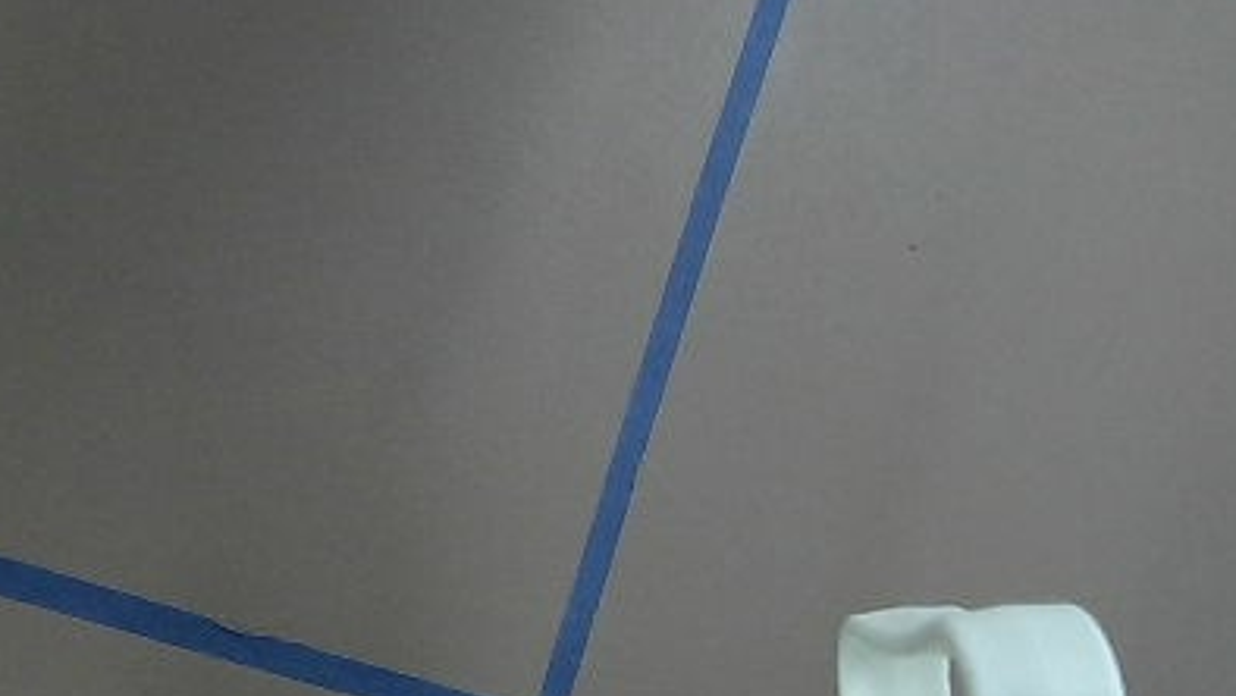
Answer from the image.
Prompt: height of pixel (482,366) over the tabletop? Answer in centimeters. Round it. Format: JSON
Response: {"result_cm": 0}

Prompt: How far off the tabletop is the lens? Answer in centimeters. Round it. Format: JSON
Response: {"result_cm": 42}

